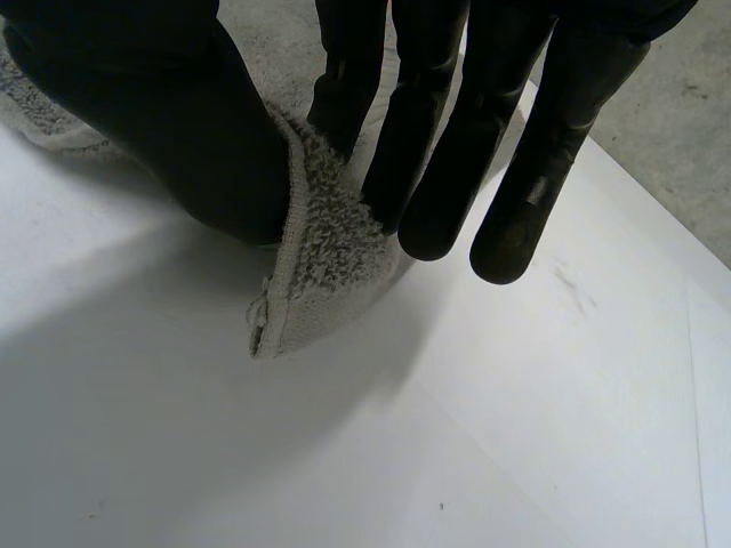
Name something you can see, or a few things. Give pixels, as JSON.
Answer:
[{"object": "towel", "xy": [314, 263]}]

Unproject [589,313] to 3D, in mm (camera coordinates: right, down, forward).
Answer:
(142, 27, 278)

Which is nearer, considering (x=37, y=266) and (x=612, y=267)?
(x=37, y=266)

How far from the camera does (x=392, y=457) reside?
14.9 centimetres

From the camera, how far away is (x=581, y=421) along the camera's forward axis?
212 millimetres

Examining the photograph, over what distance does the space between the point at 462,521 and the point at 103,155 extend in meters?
0.173

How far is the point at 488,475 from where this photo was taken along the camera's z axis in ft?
0.541

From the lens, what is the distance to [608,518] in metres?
0.185

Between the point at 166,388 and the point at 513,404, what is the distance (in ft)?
0.463

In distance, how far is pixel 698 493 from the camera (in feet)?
0.746

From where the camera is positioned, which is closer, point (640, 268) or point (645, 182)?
point (640, 268)

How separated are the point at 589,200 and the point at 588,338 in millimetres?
200

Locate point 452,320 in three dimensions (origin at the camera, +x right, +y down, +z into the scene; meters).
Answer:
(0.042, 0.023, 0.205)

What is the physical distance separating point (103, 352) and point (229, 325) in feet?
0.120

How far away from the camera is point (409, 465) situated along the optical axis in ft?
0.494

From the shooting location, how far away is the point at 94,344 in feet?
0.394

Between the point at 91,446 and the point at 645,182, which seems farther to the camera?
the point at 645,182

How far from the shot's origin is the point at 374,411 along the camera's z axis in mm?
155
